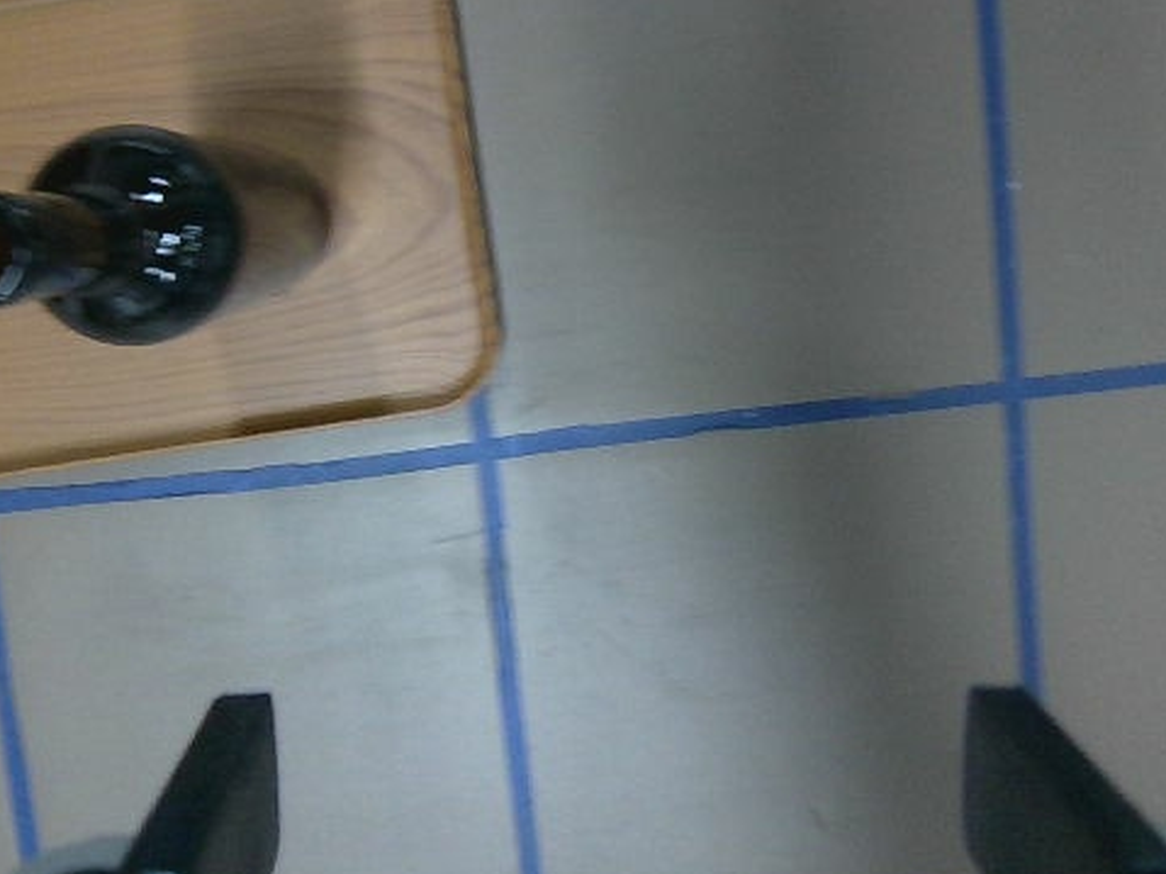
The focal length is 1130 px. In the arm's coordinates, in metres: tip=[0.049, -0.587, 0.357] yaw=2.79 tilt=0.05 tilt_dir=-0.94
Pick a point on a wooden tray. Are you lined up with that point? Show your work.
Wooden tray: at (305, 45)
Where the gripper would land: (587, 375)
Gap right in the picture ≈ -0.125 m
Gap up in the picture ≈ 0.152 m
Picture right, in the arm's axes = (cos(yaw), sin(yaw)) = (cos(2.79), sin(2.79)) = (-0.939, 0.344)
Picture up, in the arm's axes = (-sin(yaw), cos(yaw)) = (-0.344, -0.939)
Move = gap right * picture right + gap up * picture up = -0.125 * (-0.939, 0.344) + 0.152 * (-0.344, -0.939) = (0.065, -0.186) m
Target = tip + move = (0.049, -0.587) + (0.065, -0.186) = (0.114, -0.773) m
Distance to move = sqrt(0.065^2 + (-0.186)^2) = 0.197 m
Lined up (within 0.02 m)? 0.197 >= 0.02, so no
